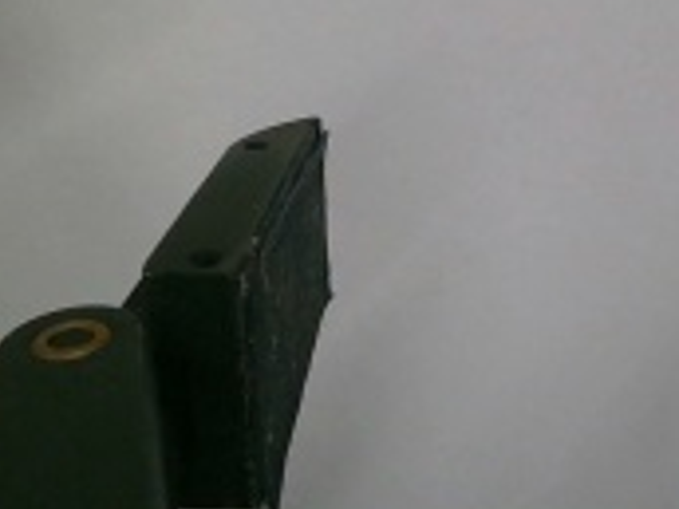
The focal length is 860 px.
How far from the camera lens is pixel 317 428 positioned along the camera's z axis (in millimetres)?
157

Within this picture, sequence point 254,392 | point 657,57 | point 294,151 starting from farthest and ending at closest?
point 657,57 > point 294,151 > point 254,392

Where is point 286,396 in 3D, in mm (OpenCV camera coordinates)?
(-5, 14, 89)

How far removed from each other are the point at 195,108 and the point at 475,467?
88mm

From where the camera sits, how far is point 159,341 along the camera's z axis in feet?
0.25

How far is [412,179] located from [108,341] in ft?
0.36

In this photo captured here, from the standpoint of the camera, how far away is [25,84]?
0.555 ft

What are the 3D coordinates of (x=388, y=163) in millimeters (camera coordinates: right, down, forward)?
(11, -19, 176)

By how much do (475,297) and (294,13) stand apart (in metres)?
0.07

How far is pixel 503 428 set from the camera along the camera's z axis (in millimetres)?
162

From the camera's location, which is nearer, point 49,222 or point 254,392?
point 254,392

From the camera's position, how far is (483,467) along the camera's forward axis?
159 millimetres

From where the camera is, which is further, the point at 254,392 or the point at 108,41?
the point at 108,41

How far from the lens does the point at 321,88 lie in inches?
7.04

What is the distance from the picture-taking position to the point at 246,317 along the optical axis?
0.249 ft

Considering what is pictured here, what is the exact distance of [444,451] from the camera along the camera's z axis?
159 millimetres

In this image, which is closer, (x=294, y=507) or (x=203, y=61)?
(x=294, y=507)

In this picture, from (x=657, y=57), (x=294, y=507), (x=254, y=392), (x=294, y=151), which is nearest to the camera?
(x=254, y=392)

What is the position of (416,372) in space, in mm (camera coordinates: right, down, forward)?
(15, 22, 163)

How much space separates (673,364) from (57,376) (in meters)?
0.14

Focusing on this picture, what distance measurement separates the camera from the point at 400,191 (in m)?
0.17

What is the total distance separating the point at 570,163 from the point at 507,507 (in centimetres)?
7.3
